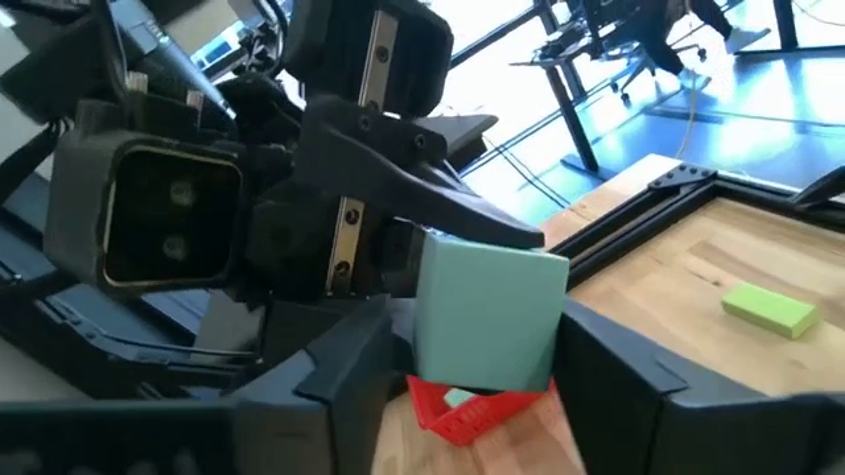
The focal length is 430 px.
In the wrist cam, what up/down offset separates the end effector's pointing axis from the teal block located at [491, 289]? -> Around 0.013 m up, I think.
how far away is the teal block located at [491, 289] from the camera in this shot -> It's about 0.092 m away.
